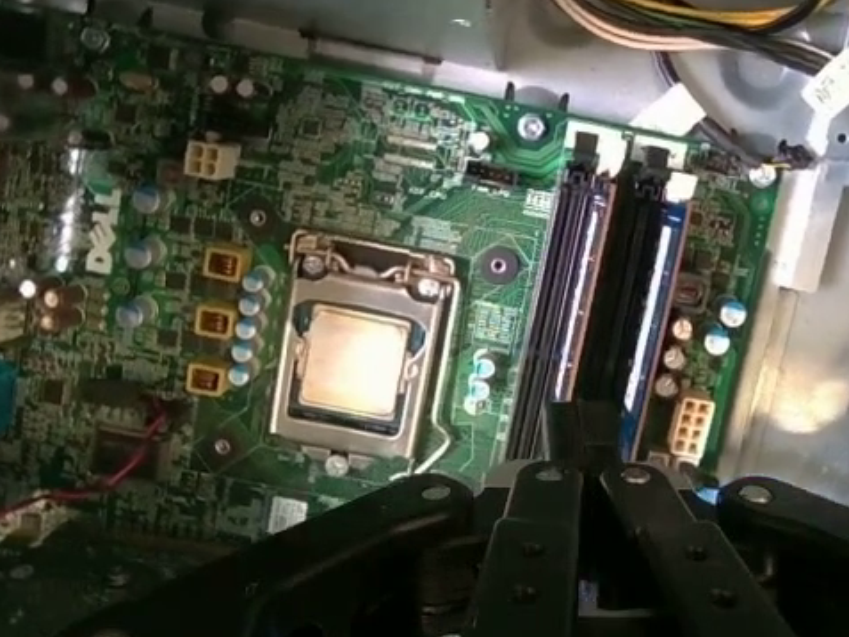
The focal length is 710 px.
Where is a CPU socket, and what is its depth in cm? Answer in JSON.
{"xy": [372, 306], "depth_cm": 21.4}
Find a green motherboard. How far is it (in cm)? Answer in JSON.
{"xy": [184, 182], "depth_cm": 21.3}
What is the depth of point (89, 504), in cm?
22.6
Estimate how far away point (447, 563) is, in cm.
10.7
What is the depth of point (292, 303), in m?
0.214
